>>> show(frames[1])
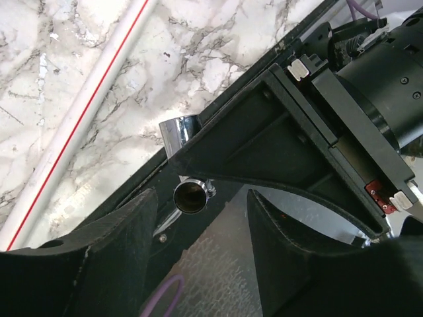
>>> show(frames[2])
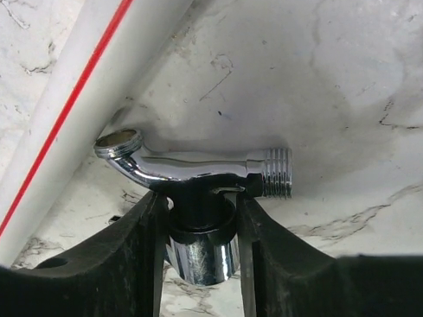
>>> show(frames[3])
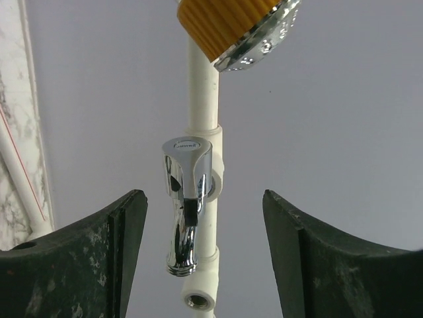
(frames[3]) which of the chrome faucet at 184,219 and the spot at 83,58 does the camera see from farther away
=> spot at 83,58
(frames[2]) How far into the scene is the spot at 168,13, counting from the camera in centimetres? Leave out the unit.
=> 9.4
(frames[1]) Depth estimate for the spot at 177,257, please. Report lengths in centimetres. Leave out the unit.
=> 38.9
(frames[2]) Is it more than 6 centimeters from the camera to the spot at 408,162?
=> Yes
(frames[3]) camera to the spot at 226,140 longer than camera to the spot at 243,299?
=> No
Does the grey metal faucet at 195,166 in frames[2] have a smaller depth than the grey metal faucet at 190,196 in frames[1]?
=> Yes
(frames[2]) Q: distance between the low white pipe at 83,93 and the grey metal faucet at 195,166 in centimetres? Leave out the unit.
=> 4.7
